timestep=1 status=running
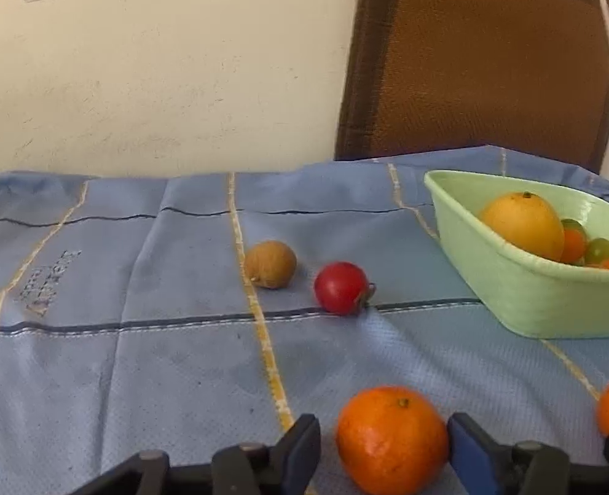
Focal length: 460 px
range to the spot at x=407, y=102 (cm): 45.8
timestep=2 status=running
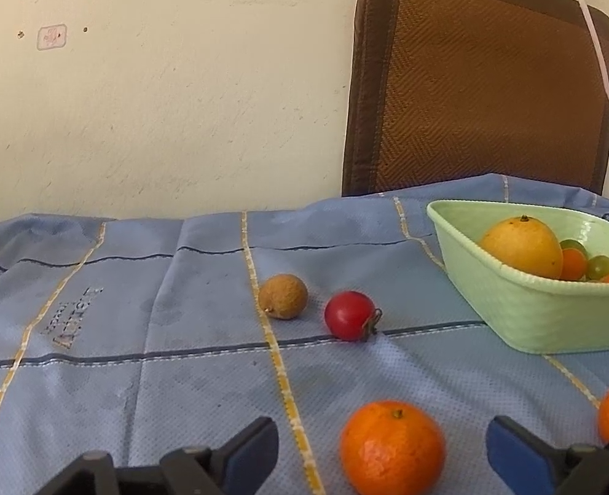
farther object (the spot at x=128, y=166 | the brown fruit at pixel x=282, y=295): spot at x=128, y=166
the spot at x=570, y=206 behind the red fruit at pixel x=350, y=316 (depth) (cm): 28.6
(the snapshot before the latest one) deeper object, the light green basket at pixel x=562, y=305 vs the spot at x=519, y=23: spot at x=519, y=23
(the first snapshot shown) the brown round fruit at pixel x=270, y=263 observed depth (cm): 25.2
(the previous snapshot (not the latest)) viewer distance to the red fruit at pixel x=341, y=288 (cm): 23.0
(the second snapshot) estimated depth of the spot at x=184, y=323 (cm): 27.0
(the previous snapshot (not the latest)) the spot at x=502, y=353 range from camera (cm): 21.3
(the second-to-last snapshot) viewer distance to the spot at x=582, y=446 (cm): 15.4
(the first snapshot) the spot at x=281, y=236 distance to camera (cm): 32.2
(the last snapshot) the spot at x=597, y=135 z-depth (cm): 52.7
